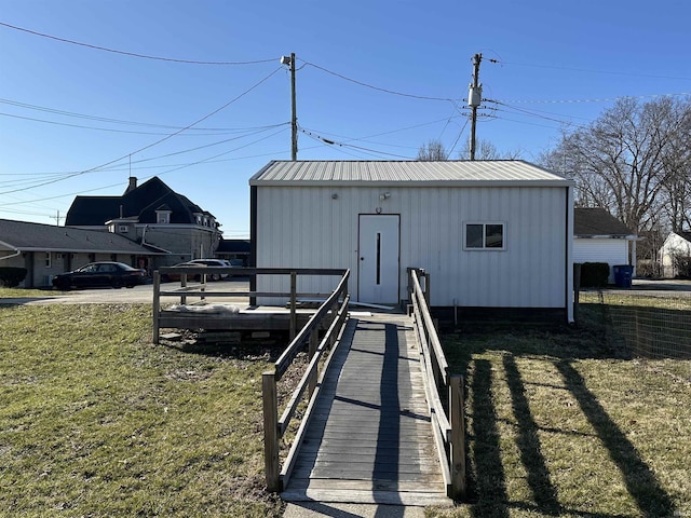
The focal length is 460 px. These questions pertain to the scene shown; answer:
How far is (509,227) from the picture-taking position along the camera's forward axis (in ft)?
33.1

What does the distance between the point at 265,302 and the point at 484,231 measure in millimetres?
5086

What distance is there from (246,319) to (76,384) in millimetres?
3019

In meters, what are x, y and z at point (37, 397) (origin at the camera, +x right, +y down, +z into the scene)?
(-4.01, 1.81, 6.00)

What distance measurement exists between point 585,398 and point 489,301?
14.7 feet

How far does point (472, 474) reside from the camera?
3.88 meters

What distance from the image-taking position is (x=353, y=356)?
674cm

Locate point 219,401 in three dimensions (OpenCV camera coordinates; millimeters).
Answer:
(-1596, 1815, 5844)

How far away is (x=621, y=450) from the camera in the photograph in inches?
167

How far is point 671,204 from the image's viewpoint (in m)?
36.1

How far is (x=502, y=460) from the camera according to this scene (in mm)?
4137

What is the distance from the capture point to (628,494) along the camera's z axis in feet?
11.5

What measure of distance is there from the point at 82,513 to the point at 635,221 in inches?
1599

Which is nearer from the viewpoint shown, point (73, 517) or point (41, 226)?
point (73, 517)

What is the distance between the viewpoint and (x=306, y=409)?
16.8 ft

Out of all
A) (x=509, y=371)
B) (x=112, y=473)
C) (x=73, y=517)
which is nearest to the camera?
(x=73, y=517)

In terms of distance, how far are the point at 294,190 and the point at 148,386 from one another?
5209 millimetres

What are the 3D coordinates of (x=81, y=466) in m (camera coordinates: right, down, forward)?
(-2.36, 1.86, 4.12)

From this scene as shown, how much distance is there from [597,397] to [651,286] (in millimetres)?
19267

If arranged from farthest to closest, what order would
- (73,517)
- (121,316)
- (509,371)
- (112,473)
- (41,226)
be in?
1. (41,226)
2. (121,316)
3. (509,371)
4. (112,473)
5. (73,517)

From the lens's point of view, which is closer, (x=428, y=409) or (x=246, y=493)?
(x=246, y=493)

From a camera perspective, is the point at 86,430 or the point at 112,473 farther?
the point at 86,430

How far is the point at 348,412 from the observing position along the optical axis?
4.91 m
